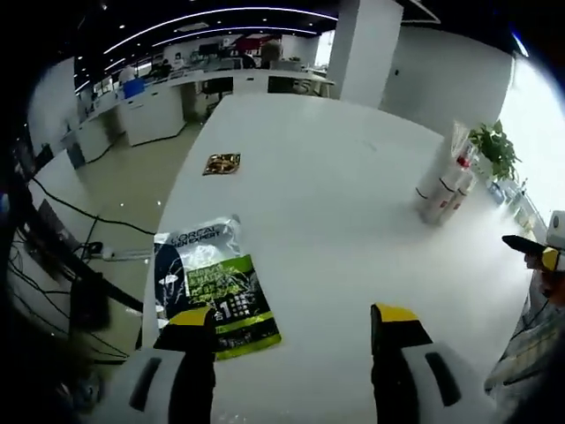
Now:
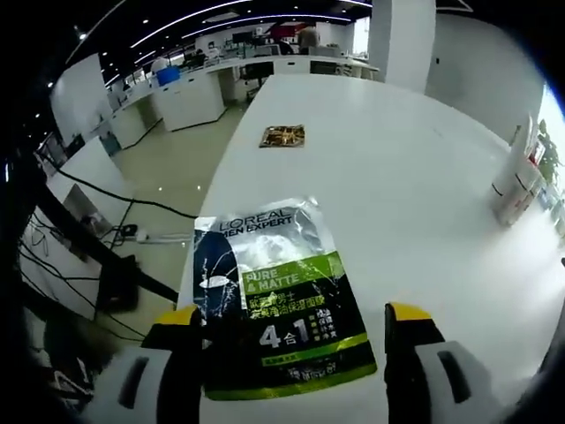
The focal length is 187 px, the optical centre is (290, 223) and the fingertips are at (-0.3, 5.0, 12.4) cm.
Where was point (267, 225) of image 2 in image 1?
[202, 238]
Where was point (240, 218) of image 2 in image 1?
[185, 233]
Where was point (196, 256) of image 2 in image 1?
[156, 262]
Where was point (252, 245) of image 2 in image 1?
[193, 252]
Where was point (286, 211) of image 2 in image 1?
[216, 227]
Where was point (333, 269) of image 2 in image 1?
[246, 267]
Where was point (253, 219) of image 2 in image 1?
[194, 234]
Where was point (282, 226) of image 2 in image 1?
[212, 238]
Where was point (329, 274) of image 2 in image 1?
[243, 270]
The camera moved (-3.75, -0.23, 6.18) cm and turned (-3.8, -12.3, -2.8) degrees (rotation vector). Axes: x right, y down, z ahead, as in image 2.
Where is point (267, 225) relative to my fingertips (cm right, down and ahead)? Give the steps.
Same point in image 1: (202, 238)
Lens distortion: too large to triangulate
Depth ≈ 15.8 cm
Right of the camera = (x - centre x) × depth / focal length = (267 - 290) × 15.8 / 187 = -1.9 cm
Down from the camera = (y - centre y) × depth / focal length = (225 - 223) × 15.8 / 187 = 0.2 cm
From the fingertips = (right, down, depth) - fingertips = (-1.9, 0.2, 15.8) - (-0.3, 5.0, 12.4) = (-1.6, -4.8, 3.4) cm
Between the fingers? no
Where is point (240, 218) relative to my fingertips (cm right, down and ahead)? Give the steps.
Same point in image 1: (185, 233)
Lens distortion: too large to triangulate
Depth ≈ 16.4 cm
Right of the camera = (x - centre x) × depth / focal length = (240 - 290) × 16.4 / 187 = -4.4 cm
Down from the camera = (y - centre y) × depth / focal length = (218 - 223) × 16.4 / 187 = -0.4 cm
From the fingertips = (right, down, depth) - fingertips = (-4.4, -0.4, 16.4) - (-0.3, 5.0, 12.4) = (-4.1, -5.4, 4.0) cm
Between the fingers? no
